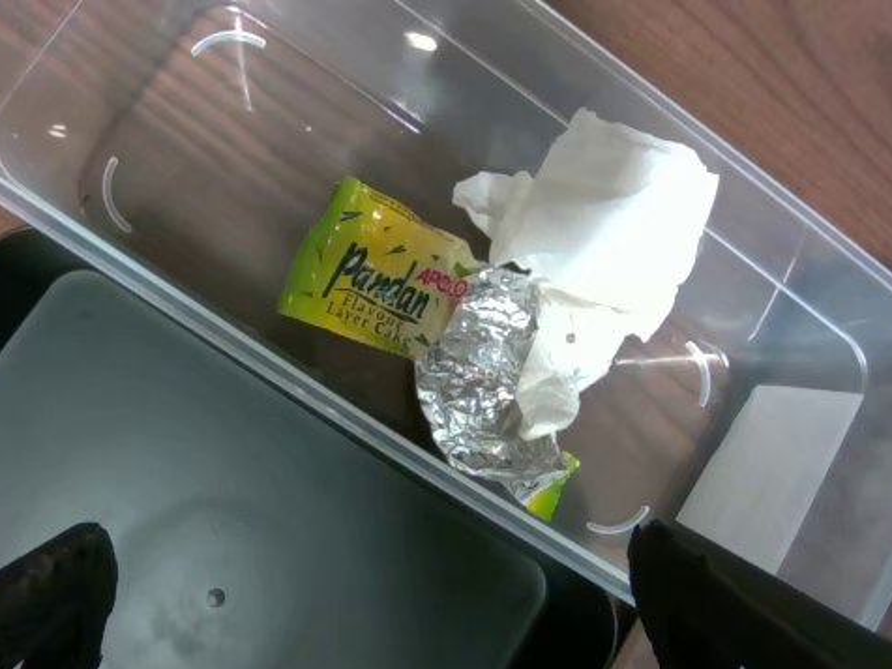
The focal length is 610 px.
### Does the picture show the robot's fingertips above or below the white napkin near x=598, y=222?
Below.

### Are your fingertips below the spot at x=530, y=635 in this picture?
No.

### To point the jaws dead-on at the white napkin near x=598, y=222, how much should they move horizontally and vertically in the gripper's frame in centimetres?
Right by 7.5 centimeters, up by 1.8 centimeters.

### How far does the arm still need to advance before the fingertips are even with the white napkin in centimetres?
~12.9 centimeters.

